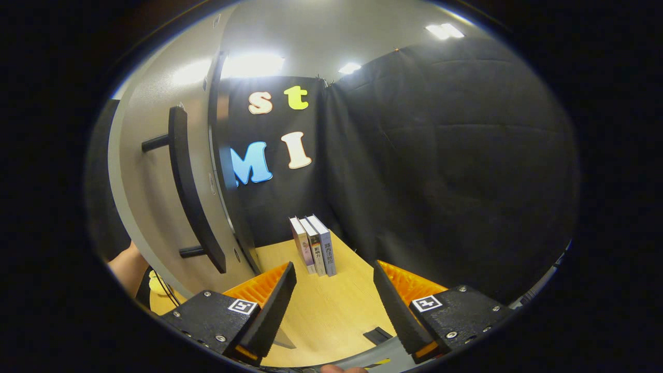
Give the pixel coordinates of a wooden table.

(336, 305)

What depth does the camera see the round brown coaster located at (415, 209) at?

not found

